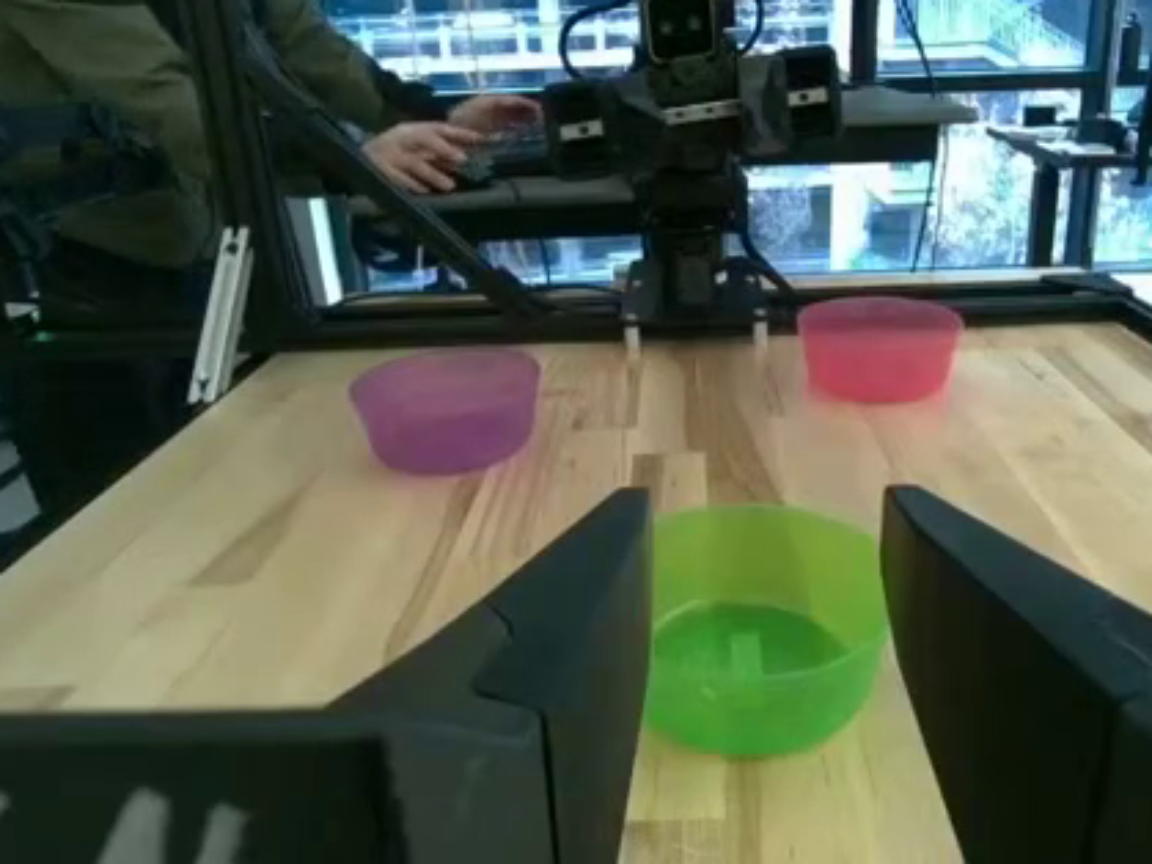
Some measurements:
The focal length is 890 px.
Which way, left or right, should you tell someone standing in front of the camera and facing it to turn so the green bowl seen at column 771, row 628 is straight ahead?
left

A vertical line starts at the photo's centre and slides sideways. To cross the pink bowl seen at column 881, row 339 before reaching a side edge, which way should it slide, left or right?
right

